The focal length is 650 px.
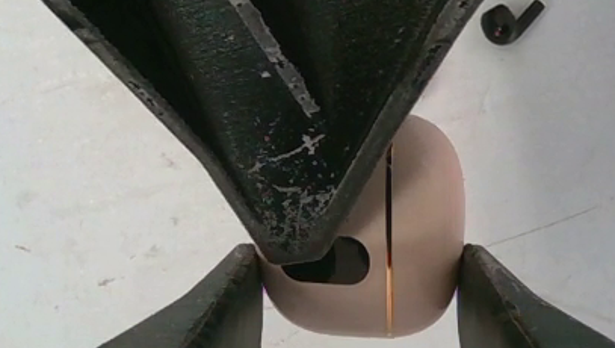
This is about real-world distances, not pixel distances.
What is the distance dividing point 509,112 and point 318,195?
0.210 meters

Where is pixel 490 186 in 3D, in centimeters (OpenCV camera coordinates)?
(8.5, 0.6, 29.6)

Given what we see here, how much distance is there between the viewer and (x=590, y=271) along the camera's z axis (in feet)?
0.974

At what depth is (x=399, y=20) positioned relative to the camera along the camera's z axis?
0.084 m

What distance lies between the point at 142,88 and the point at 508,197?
0.230 meters

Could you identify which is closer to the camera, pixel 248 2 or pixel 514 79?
pixel 248 2

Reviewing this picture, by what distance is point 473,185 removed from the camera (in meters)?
0.296

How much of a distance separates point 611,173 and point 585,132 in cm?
2.3

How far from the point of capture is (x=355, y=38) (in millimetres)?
88

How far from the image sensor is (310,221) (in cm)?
11.1

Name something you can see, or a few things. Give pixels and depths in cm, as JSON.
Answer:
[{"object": "black earbud", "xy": [511, 21], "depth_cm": 28.4}]

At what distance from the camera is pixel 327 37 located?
0.089m

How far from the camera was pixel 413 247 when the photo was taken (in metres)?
0.128

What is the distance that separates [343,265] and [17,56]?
222mm

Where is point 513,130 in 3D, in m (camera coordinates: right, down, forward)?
(0.095, -0.020, 0.294)

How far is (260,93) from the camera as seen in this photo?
97 millimetres

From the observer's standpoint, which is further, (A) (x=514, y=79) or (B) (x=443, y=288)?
(A) (x=514, y=79)

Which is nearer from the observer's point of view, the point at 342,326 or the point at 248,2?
the point at 248,2
